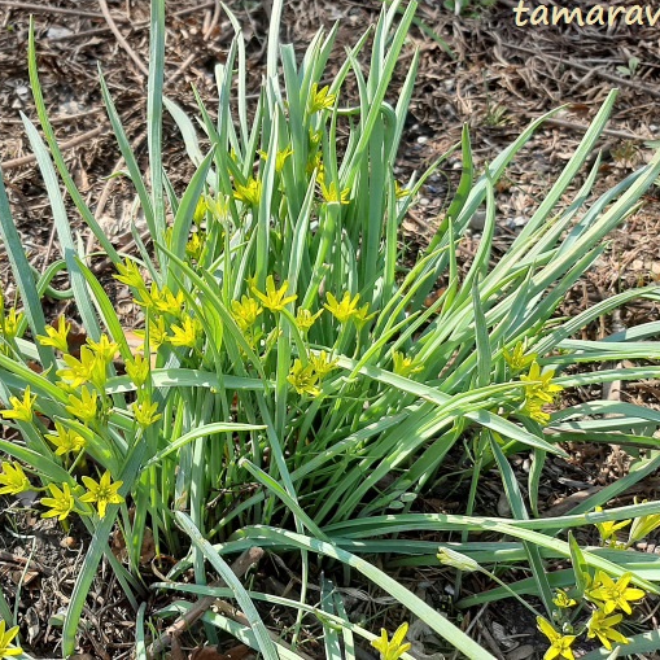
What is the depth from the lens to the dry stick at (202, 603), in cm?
47.6
